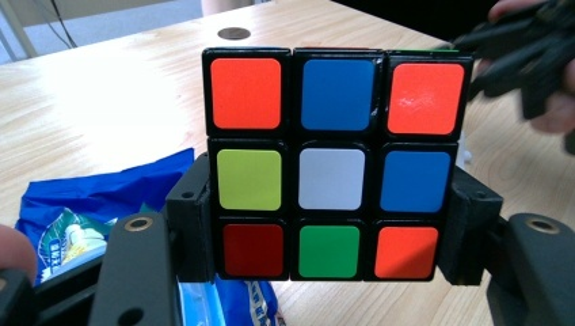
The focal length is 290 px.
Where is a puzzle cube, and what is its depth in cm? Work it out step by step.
Pixel: (335, 163)
Edges: (210, 164), (453, 164)
Span in pixels = 453 - 210 = 243 px
True span ~ 6.3 cm
Distance from the camera = focal length * true span / span in pixels = 290 * 6.3 / 243 = 7.5 cm
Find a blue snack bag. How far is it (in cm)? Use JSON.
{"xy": [102, 204], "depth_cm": 18.7}
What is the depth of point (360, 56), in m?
0.069
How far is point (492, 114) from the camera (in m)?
0.325
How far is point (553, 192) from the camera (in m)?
0.246
